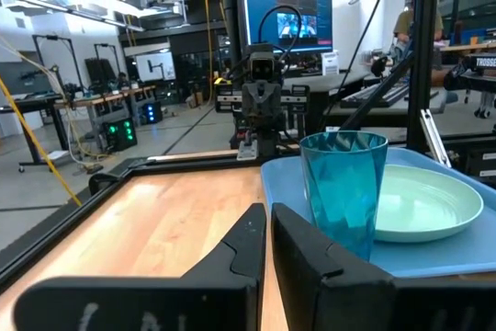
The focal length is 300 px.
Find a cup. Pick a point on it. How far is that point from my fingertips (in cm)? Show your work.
Where the fingertips would meet: at (267, 220), depth ≈ 11.0 cm
Cup: at (343, 154), depth ≈ 28.4 cm
Ahead = object depth − fingertip depth = 28.4 − 11.0 = 17.4 cm
Right of the fingertips ≈ 8.8 cm
Down from the fingertips ≈ -3.2 cm
Straight-line distance = √(ahead² + right² + down²) = √(17.4² + 8.8² + (-3.2)²) = 19.8 cm
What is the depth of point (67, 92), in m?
3.701
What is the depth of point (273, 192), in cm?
58.5
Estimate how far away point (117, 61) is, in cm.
520.9
